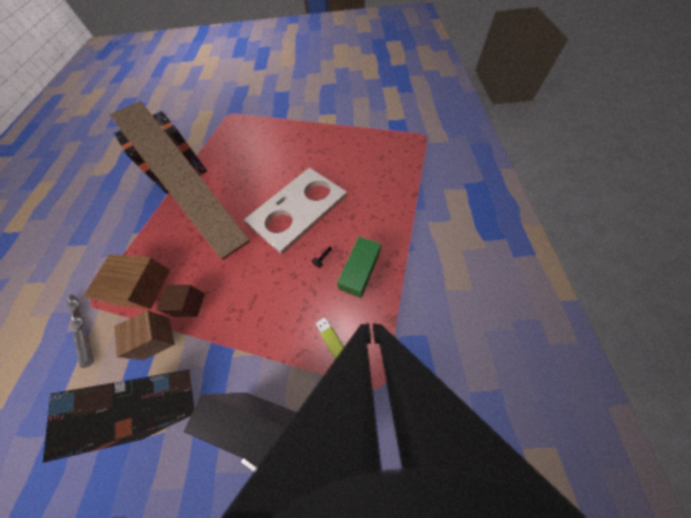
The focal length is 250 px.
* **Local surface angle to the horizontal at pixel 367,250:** 0°
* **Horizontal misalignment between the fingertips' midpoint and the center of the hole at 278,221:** 200 mm
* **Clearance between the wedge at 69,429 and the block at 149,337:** 29 mm
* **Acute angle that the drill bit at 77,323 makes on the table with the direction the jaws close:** 52°
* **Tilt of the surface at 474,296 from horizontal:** 0°
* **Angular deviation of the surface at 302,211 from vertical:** 90°
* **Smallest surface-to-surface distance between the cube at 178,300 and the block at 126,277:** 29 mm
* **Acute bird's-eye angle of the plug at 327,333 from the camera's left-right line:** 57°
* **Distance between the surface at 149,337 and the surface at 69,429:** 80 mm
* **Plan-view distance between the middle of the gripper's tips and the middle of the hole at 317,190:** 227 mm
